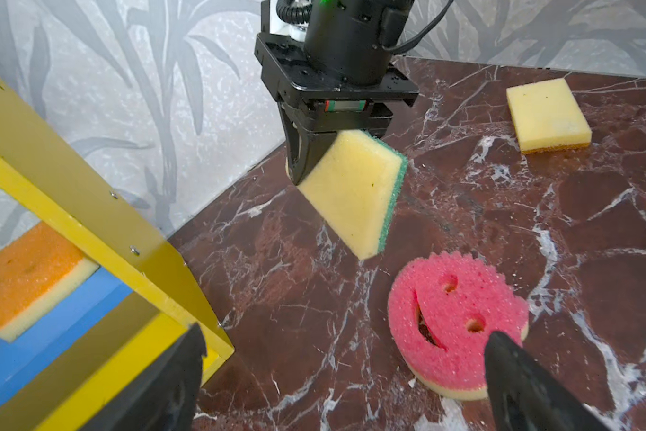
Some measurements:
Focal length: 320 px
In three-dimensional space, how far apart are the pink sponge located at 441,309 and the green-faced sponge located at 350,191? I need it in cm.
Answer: Somewhere around 12.7 centimetres.
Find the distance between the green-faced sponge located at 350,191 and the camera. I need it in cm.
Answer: I'd say 20.7 centimetres.
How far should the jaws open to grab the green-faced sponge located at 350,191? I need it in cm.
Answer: The green-faced sponge located at 350,191: about 6.3 centimetres.
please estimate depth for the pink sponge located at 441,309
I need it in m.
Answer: The depth is 0.255 metres.
